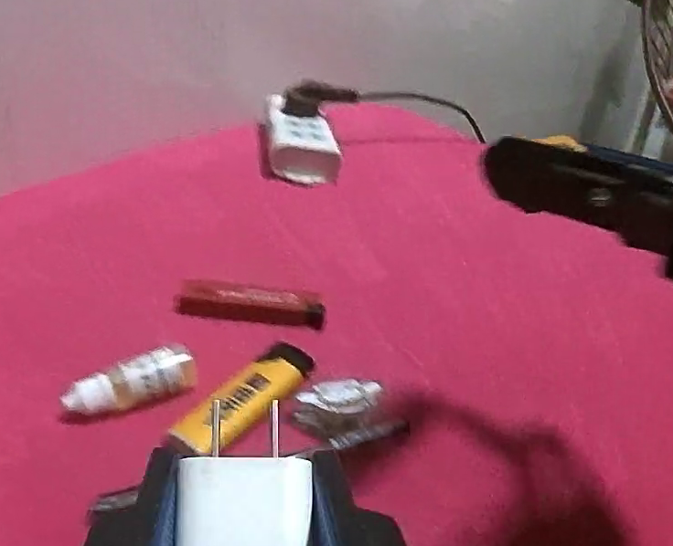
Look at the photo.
Quick one: depth of the spot at pixel (455, 339)? A rough figure will do. Answer in a sentence. Answer: Along the camera's viewing axis, the spot at pixel (455, 339) is 32 cm out.
Is it the spot at pixel (152, 313) or the spot at pixel (412, 20) that's farther from the camera? Answer in a sentence. Answer: Of the spot at pixel (152, 313) and the spot at pixel (412, 20), the one sitting further away is the spot at pixel (412, 20).
State how much farther from the camera the spot at pixel (482, 69) is than the spot at pixel (582, 362). A rough figure will do. Answer in a sentence. Answer: Measured from the camera, the spot at pixel (482, 69) sits behind the spot at pixel (582, 362) by 51 cm.
which one is more distant the spot at pixel (657, 110) or the spot at pixel (478, 399)
Answer in a sentence. Answer: Comparing how far the spot at pixel (657, 110) and the spot at pixel (478, 399) are from the camera, the farther is the spot at pixel (657, 110).
